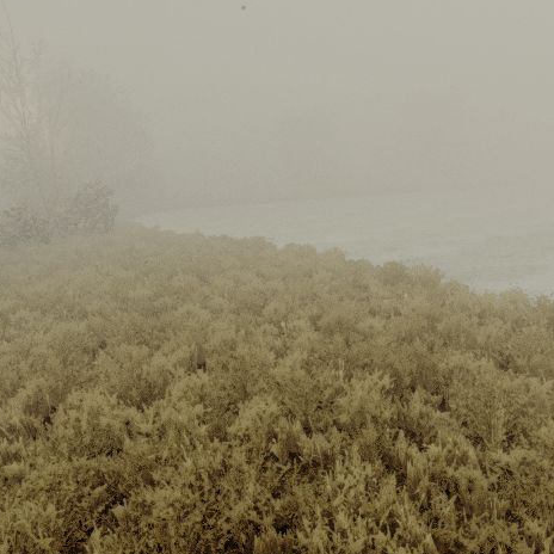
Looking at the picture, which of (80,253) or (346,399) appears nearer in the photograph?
(346,399)

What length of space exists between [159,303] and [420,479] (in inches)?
266

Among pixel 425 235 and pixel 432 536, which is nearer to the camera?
pixel 432 536

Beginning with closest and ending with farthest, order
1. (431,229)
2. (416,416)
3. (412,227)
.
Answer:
(416,416)
(431,229)
(412,227)

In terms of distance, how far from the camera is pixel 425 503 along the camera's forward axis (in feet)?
11.0

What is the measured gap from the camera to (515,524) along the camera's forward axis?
267cm

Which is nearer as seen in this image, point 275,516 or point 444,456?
point 275,516

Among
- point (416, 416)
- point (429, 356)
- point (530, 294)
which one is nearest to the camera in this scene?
point (416, 416)

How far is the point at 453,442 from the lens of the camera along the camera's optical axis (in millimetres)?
3784

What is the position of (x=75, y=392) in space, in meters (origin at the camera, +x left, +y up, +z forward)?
(2.77, -1.57, 5.55)

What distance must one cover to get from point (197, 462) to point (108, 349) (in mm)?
3372

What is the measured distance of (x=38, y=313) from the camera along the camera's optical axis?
350 inches

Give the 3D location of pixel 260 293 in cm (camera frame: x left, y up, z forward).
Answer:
(38, -36, 935)

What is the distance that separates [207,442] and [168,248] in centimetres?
1336

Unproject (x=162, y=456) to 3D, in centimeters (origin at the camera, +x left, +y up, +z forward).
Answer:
(107, -168, 378)

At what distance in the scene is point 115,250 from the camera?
52.4 feet

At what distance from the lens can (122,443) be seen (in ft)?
14.5

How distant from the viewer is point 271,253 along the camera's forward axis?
13.0 m
